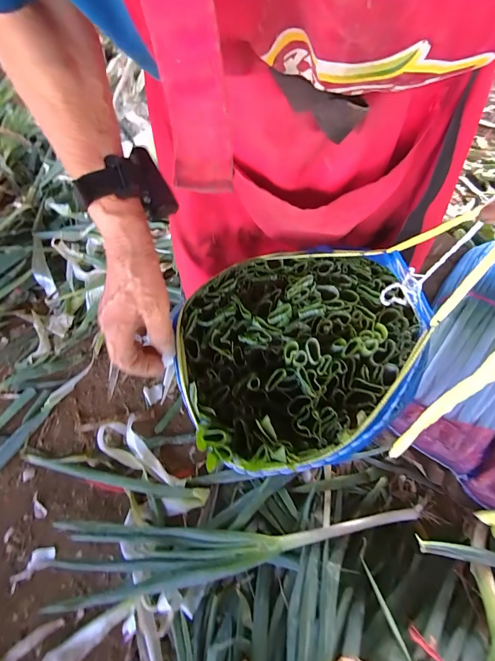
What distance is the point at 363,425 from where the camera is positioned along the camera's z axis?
1.076 feet

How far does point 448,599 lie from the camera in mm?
678

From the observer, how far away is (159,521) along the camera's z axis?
833 millimetres

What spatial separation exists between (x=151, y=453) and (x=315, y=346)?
0.726 m

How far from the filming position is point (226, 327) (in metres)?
0.393

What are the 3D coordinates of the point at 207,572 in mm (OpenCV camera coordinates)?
(-93, 567, 762)

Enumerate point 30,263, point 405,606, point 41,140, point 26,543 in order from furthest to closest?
point 41,140 → point 30,263 → point 26,543 → point 405,606

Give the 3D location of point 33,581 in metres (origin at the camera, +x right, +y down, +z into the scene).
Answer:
(-0.525, 0.616, 0.799)

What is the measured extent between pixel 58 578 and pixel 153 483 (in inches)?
12.08

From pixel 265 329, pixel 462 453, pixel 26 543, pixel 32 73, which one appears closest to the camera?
pixel 32 73

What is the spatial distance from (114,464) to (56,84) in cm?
89.6

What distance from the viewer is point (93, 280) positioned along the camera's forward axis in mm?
1065

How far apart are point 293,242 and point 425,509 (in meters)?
0.750

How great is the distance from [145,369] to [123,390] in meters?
0.723

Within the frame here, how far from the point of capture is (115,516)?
33.85 inches

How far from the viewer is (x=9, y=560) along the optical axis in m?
0.832

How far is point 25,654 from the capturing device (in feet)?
2.412

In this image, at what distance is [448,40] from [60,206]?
1290mm

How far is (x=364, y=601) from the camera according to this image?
2.292ft

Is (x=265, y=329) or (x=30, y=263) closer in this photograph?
(x=265, y=329)

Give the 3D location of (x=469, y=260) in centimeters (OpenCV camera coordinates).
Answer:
(67.2, -21.2, 98.6)

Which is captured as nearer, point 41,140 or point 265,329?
point 265,329
